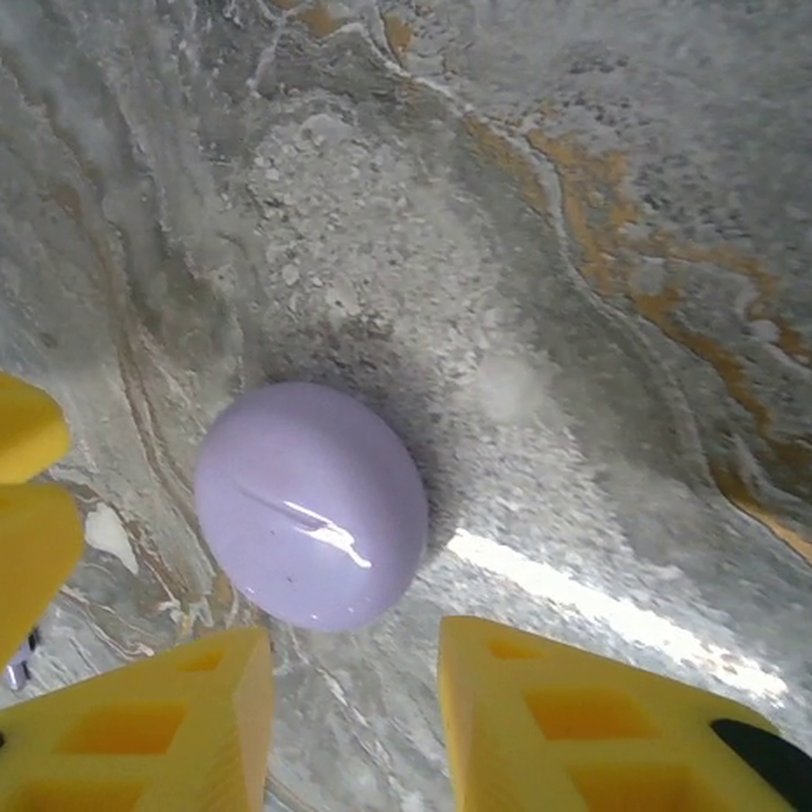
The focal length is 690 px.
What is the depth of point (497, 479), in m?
0.123
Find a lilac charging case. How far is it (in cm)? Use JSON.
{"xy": [311, 497], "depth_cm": 12.0}
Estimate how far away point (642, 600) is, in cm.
11.5
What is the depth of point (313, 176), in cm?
12.6
